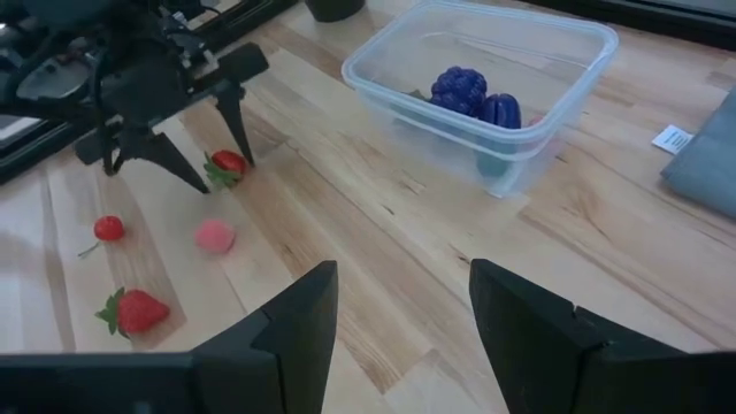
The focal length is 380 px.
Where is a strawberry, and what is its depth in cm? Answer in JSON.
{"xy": [133, 311], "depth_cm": 28.9}
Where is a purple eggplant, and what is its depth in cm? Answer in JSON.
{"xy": [499, 108], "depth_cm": 29.4}
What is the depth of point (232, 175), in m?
0.374
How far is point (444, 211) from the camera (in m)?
0.298
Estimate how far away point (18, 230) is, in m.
0.434
